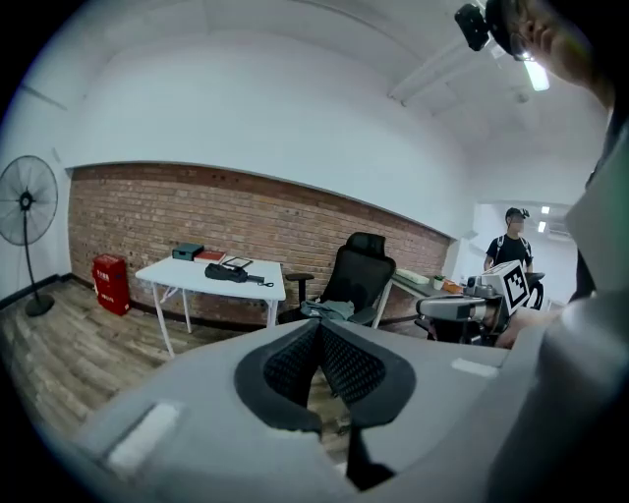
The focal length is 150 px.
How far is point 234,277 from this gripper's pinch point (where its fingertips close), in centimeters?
75.7

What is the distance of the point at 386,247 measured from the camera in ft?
5.243

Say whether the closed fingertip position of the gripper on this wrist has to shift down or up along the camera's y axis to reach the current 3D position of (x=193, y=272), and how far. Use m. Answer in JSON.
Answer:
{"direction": "down", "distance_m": 0.077}

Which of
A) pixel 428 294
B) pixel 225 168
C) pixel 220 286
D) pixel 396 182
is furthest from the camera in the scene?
pixel 396 182

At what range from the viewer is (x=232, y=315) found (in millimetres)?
1261

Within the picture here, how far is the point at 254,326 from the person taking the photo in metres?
1.345

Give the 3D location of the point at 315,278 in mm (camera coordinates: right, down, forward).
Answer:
(0, 281, 1413)

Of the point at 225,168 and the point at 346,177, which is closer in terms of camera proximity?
the point at 225,168

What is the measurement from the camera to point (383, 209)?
1.375 metres

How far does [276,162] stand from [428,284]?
6.412 feet

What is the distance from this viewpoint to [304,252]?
1330mm

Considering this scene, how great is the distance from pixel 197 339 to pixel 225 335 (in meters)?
0.278

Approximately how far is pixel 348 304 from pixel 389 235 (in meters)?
0.962

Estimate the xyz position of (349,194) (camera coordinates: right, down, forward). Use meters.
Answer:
(0.283, -0.473, 1.197)

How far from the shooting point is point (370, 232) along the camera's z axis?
1.494 m

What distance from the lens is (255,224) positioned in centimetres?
116.0

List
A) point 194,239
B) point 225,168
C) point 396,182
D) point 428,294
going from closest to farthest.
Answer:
point 225,168, point 194,239, point 428,294, point 396,182

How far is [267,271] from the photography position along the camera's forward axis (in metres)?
1.006

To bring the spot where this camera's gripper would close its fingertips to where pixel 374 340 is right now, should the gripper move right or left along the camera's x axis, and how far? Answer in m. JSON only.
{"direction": "right", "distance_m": 0.023}

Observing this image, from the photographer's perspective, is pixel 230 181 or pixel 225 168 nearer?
pixel 225 168

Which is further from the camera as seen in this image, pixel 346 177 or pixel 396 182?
pixel 396 182

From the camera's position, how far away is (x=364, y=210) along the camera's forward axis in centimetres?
142.3

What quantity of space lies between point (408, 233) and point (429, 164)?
0.925 m

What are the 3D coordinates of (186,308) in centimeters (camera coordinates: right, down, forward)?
(-111.6, 51.3, 98.4)

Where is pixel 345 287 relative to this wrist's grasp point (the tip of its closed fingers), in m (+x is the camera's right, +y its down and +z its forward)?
(0.235, 0.259, 1.077)

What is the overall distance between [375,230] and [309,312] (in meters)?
1.078

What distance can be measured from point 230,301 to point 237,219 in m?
0.754
